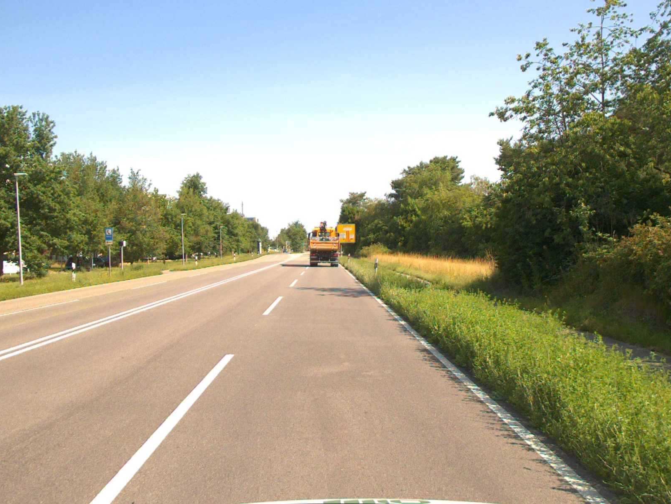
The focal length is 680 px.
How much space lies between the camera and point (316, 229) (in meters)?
62.4

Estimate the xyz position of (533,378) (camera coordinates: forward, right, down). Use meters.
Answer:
(6.50, 1.91, 1.16)

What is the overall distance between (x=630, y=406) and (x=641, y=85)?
19056 millimetres

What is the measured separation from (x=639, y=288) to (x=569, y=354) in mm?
8935

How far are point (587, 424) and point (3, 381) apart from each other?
628 cm

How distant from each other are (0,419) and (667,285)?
11.8 m

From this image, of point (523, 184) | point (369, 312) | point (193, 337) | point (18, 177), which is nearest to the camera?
point (193, 337)

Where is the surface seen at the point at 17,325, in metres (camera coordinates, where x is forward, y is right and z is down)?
(14.14, -6.62, 1.45)

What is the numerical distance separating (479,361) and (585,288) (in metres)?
10.2

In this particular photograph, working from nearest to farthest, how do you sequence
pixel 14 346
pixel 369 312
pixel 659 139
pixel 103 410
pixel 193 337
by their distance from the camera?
pixel 103 410 → pixel 14 346 → pixel 193 337 → pixel 369 312 → pixel 659 139

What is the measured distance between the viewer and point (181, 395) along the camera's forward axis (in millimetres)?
7167

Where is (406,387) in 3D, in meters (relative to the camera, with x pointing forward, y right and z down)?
(7.69, 0.80, 1.46)

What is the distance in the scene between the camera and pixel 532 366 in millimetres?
6750

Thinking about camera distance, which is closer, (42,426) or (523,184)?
(42,426)

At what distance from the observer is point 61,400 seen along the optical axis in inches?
274

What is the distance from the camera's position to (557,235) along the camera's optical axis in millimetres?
20317

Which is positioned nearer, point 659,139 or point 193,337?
point 193,337

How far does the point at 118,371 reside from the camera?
27.7 ft

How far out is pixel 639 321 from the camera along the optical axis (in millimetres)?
13457

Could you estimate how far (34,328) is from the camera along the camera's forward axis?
43.1 ft

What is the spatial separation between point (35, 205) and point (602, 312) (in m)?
38.6

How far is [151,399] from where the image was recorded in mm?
6958

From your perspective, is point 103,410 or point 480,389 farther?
point 480,389
